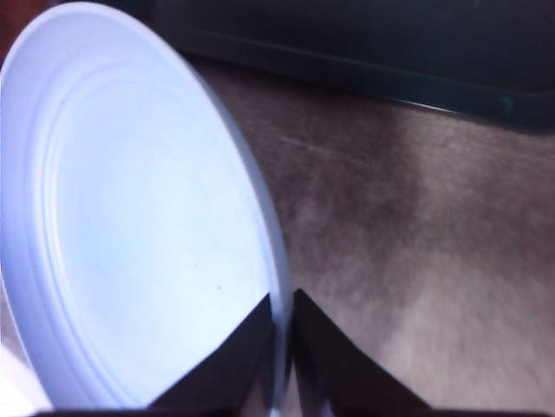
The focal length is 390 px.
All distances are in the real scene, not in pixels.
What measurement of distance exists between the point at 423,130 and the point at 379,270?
0.178 feet

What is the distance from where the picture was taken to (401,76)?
5.43 inches

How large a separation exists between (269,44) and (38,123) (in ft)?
0.379

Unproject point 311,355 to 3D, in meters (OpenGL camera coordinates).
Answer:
(0.006, -0.031, -0.083)

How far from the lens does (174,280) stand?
0.528 ft

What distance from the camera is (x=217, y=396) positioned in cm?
6.8

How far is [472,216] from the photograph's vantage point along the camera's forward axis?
0.134 metres

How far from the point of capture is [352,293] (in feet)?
0.511

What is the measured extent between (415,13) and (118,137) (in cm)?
12.2

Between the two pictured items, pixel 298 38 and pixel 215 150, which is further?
pixel 298 38

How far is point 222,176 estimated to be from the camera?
0.128 m

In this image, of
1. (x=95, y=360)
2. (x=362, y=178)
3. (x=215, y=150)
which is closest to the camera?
(x=215, y=150)

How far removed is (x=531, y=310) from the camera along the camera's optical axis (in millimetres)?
127

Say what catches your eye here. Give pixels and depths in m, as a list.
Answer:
- dark flat tray [390, 52]: 0.140 m
- plate [131, 218]: 0.172 m

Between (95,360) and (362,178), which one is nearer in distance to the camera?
(362,178)

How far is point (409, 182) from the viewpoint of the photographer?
0.144 meters

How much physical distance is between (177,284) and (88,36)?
0.317ft

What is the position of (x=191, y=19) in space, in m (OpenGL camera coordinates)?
(-0.043, 0.087, -0.183)
